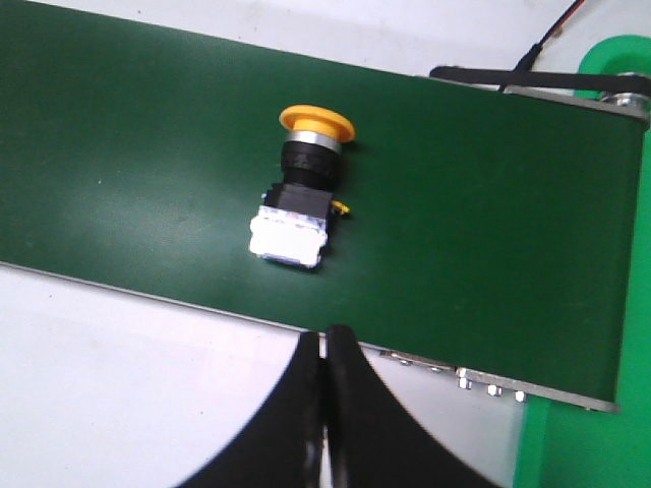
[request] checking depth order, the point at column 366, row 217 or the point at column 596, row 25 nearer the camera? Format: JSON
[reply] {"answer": "point at column 366, row 217"}
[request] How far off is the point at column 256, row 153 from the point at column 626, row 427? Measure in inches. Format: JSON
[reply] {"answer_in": 10.7}
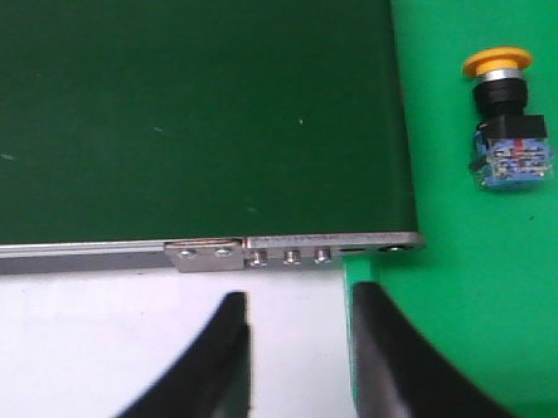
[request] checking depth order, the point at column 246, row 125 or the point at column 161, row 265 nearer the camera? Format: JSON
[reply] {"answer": "point at column 246, row 125"}
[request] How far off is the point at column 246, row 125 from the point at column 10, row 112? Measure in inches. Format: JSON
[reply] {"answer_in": 3.9}
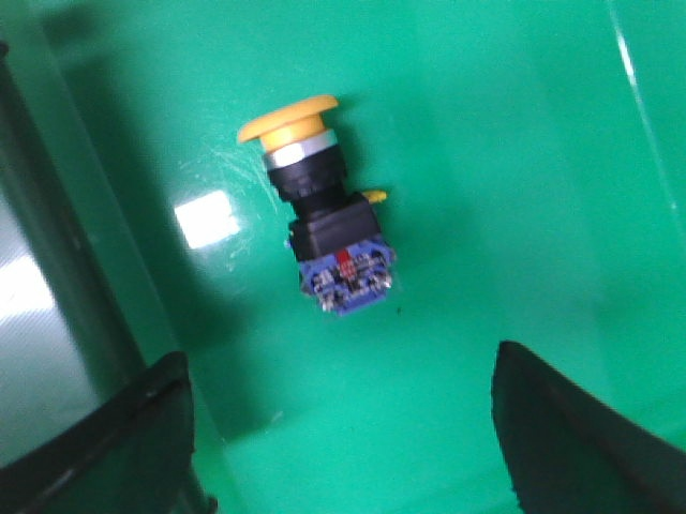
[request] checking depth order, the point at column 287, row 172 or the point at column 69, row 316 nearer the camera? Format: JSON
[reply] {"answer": "point at column 69, row 316"}
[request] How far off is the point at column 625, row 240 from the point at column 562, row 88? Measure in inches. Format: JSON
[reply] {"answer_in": 2.8}
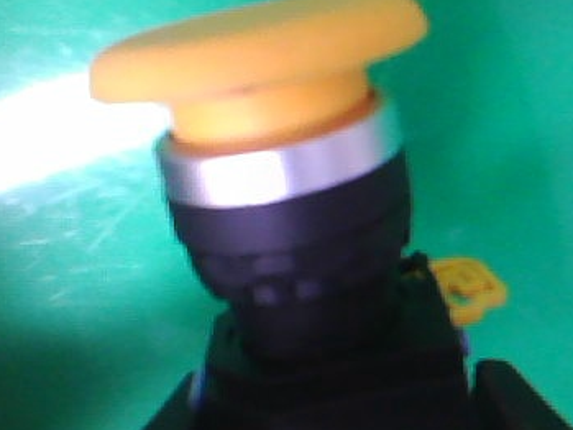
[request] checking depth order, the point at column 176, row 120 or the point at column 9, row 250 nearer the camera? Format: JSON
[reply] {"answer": "point at column 176, row 120"}
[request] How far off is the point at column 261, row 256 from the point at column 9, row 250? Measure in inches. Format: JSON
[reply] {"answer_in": 3.0}
